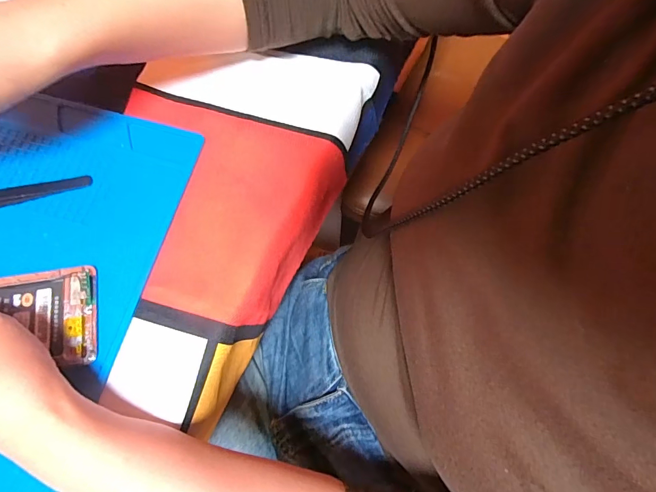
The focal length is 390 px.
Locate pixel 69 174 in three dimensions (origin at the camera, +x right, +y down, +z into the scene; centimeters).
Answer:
(-20.5, -5.7, 29.7)

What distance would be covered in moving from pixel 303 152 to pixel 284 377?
0.22 m

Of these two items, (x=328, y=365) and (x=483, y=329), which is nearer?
(x=483, y=329)

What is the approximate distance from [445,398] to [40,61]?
0.949 ft

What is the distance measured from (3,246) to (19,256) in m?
0.02

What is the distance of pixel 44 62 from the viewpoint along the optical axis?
219 mm

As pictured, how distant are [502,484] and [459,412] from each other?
0.105ft

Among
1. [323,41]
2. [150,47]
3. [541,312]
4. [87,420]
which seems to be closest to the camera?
[541,312]

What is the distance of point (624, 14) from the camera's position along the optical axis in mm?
157

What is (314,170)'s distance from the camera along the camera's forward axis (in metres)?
0.32

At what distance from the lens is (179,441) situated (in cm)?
22.9

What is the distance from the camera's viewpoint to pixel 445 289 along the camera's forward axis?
0.20 m

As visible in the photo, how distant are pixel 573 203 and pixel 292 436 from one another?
31.6 centimetres

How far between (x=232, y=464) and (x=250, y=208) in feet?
0.58

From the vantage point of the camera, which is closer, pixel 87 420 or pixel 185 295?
pixel 87 420

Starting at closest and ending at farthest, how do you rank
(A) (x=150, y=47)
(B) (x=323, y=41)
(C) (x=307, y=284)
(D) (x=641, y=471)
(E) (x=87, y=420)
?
(D) (x=641, y=471)
(E) (x=87, y=420)
(A) (x=150, y=47)
(B) (x=323, y=41)
(C) (x=307, y=284)

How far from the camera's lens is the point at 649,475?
0.12 metres

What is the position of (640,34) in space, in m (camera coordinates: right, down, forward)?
(0.113, -0.076, 0.153)

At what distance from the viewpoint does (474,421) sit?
0.18m

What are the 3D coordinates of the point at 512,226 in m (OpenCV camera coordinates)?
(0.080, -0.008, 0.176)

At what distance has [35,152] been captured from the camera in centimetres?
30.3

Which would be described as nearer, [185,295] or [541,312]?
[541,312]

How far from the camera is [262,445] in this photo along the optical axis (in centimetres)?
40.1
